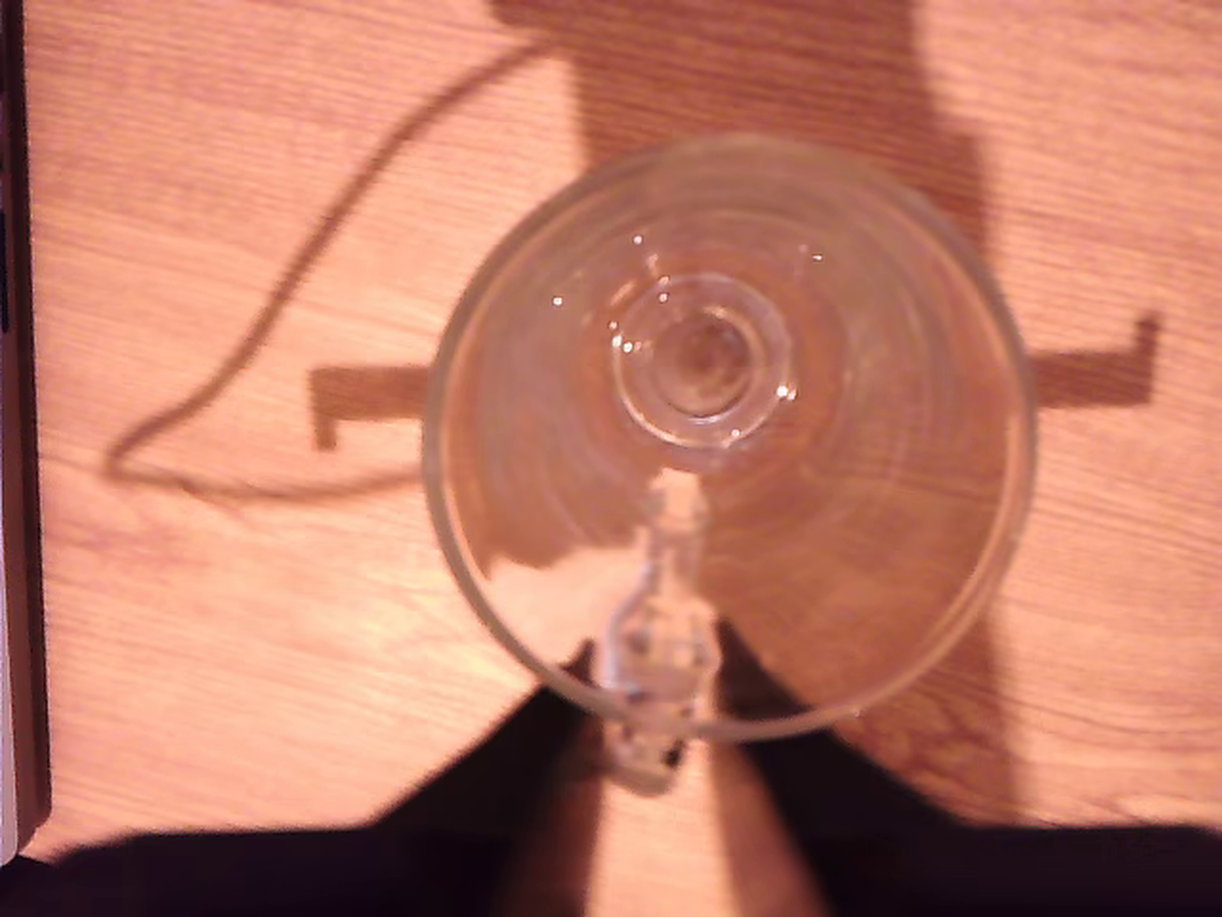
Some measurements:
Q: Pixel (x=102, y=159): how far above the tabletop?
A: 0mm
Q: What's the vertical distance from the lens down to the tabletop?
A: 201mm
